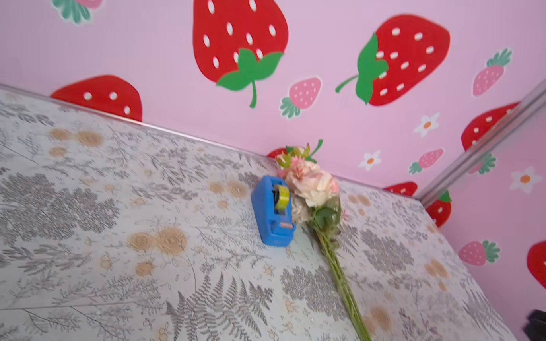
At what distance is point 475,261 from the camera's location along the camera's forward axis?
2.382 ft

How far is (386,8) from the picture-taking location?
0.50 meters

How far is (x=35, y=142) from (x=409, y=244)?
72.3 cm

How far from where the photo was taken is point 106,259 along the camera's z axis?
0.968ft

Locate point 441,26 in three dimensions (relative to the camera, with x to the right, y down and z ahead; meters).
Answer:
(0.304, -0.240, 0.549)

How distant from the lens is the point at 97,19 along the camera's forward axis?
390 mm

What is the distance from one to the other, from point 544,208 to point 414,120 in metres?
0.33

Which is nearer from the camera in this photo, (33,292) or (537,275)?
(33,292)

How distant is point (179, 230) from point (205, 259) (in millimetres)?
55

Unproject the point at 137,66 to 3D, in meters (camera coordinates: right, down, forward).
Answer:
(-0.224, -0.158, 0.444)

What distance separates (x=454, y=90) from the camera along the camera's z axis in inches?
25.88

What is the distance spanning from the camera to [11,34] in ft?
1.21

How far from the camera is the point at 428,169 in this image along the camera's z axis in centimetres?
83.0

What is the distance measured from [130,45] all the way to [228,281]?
1.211 ft

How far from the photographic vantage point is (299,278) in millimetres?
412

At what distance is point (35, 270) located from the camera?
0.25 metres

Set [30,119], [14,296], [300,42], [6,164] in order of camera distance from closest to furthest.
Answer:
[14,296]
[6,164]
[30,119]
[300,42]

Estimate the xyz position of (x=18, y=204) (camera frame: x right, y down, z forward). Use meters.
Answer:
(-0.304, 0.038, 0.291)

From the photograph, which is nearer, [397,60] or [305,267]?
[305,267]

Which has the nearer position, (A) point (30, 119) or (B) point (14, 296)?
(B) point (14, 296)

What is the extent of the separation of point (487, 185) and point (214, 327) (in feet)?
2.56

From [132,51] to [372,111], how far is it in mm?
491

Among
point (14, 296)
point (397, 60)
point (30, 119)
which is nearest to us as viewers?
point (14, 296)
